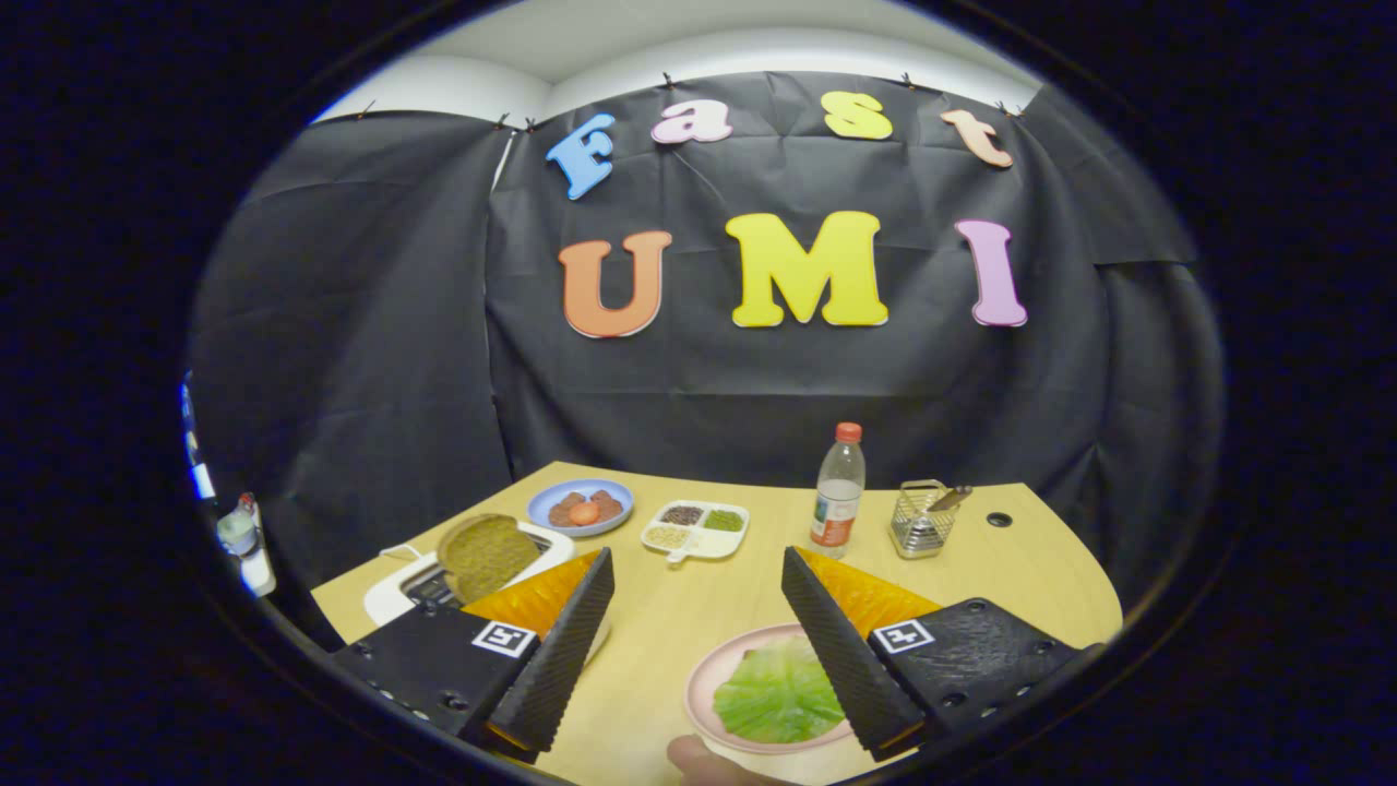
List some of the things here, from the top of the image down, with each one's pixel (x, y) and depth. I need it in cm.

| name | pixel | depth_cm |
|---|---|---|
| yellow letter | [840, 255] | 71.2 |
| orange letter | [583, 309] | 88.6 |
| clear plastic bottle | [840, 481] | 41.7 |
| blue plate | [538, 508] | 58.8 |
| metal wire basket | [916, 531] | 41.1 |
| white divided dish | [680, 543] | 50.1 |

